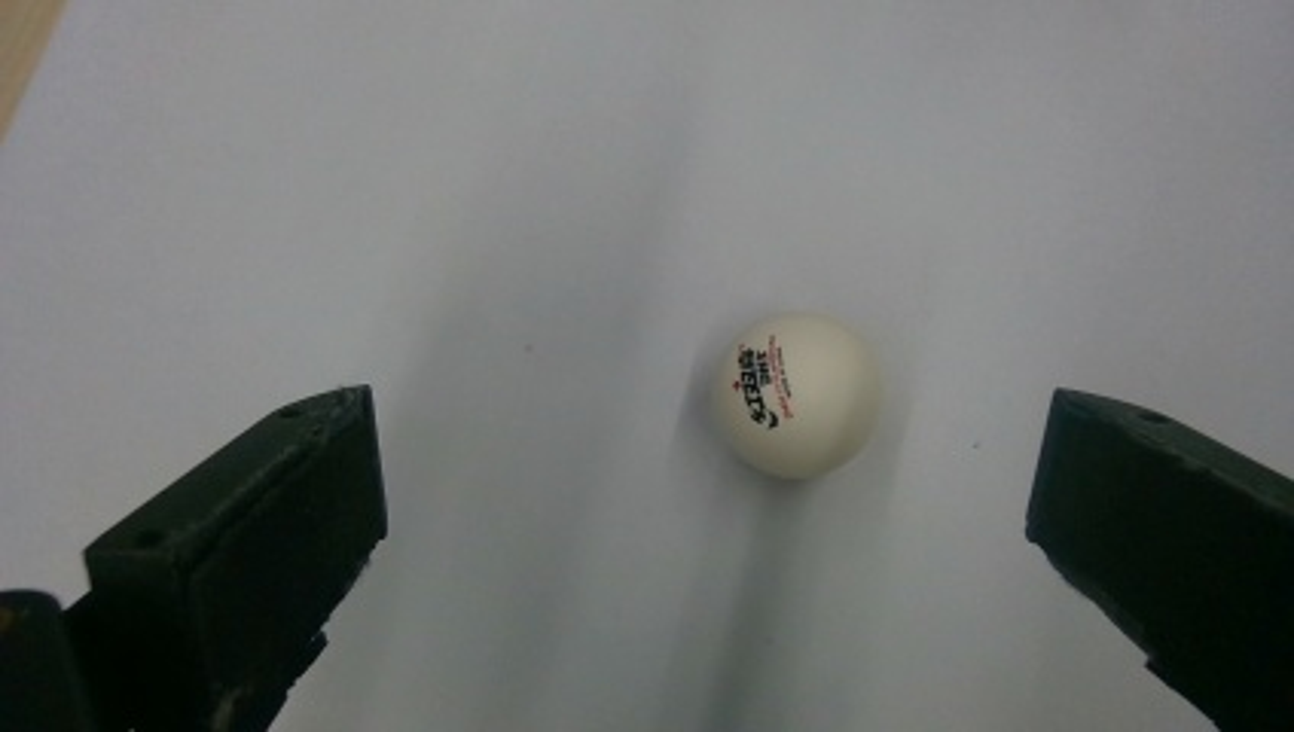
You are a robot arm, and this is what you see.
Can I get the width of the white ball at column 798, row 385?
~3.7 cm
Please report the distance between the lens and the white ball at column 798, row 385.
~14.7 cm
